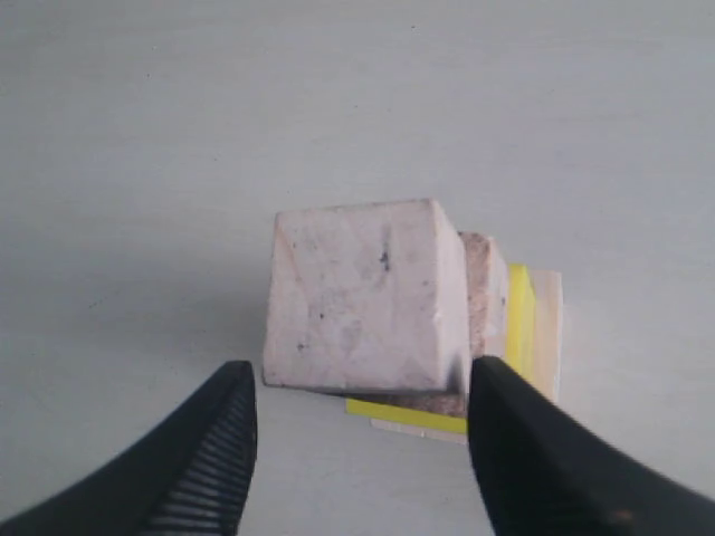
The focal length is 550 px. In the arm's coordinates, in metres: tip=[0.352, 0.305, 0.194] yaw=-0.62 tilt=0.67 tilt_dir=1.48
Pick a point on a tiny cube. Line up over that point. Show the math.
Tiny cube: pixel (363, 295)
Where the gripper would land: (362, 399)
Error right in the image ≈ 0.002 m
Error up in the image ≈ 0.023 m
Image right, in the arm's axes = (cos(yaw), sin(yaw)) = (cos(-0.62), sin(-0.62)) = (0.814, -0.581)
Image up, in the arm's axes = (-sin(yaw), cos(yaw)) = (0.581, 0.814)
Move = error right * image right + error up * image up = 0.002 * (0.814, -0.581) + 0.023 * (0.581, 0.814) = (0.015, 0.018) m
New position = tip + move = (0.352, 0.305) + (0.015, 0.018) = (0.367, 0.323) m
Distance to move = sqrt(0.015^2 + 0.018^2) = 0.023 m
Lined up to begin with (within 0.02 m)? 0.023 >= 0.02, so no
